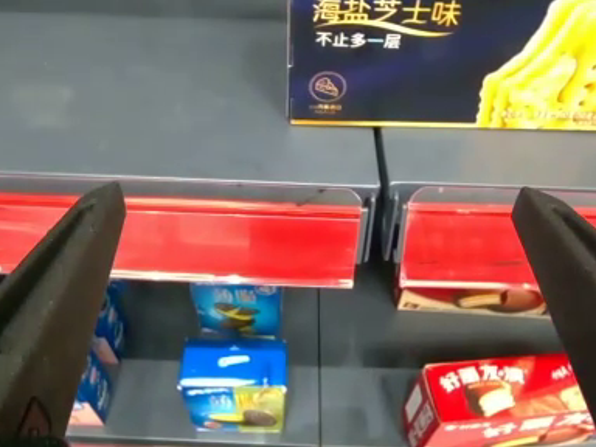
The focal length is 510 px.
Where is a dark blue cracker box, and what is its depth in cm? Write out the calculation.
Pixel: (93, 396)
Edges: (86, 423), (102, 365)
Span in the image = √((102 - 86)² + (423 - 365)²) = 60 px
Actual span ≈ 5.9 cm
Depth = focal length × actual span / span in the image = 510 × 5.9 / 60 = 50.1 cm
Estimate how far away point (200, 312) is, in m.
0.56
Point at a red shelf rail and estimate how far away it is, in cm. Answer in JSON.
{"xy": [280, 242], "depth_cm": 22.9}
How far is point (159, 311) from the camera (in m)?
0.61
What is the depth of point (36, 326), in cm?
8.3
